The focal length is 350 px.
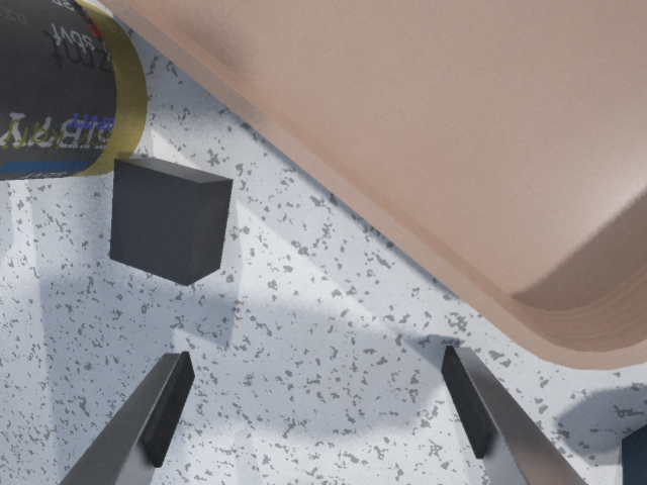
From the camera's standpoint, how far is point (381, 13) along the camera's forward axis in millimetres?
108

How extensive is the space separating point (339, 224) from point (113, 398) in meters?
0.155

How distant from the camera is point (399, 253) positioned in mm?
126

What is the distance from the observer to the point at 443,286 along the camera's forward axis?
0.408ft

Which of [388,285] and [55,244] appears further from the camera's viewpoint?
[55,244]

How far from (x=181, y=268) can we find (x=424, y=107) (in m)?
0.099

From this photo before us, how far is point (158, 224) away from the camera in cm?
12.5

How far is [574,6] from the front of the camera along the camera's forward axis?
0.095 meters

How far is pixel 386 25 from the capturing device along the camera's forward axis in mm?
108

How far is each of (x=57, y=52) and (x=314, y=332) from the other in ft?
0.414

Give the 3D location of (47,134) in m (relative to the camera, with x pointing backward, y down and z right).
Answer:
(-0.109, -0.033, -0.086)

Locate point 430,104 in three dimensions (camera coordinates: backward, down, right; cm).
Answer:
(-11.0, -4.3, 3.3)

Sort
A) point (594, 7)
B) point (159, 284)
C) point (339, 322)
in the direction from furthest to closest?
point (159, 284), point (339, 322), point (594, 7)

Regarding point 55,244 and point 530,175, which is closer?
point 530,175

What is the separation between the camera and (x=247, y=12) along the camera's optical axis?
0.389 feet

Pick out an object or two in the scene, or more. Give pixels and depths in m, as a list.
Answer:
- block (169,218): 0.123 m

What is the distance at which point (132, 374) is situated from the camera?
0.578 feet

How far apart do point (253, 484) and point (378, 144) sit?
0.168m
